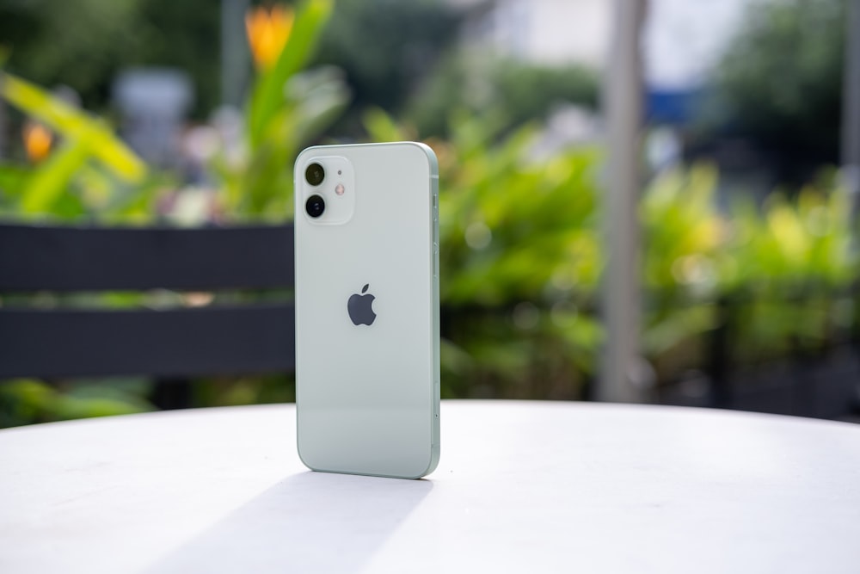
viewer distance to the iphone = 602 millimetres
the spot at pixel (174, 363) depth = 821 millimetres
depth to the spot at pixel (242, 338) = 839 millimetres
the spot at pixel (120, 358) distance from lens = 815 millimetres
